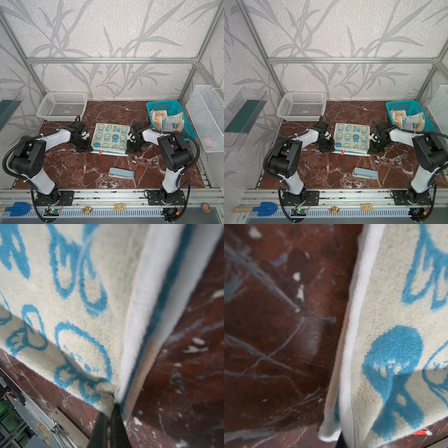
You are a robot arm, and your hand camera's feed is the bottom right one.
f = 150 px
**Find the gripper displacement, left-right and up-down in the camera view, that aligns it with the hem @ (347, 369). Measure in cm.**
0.2 left and 4.7 up

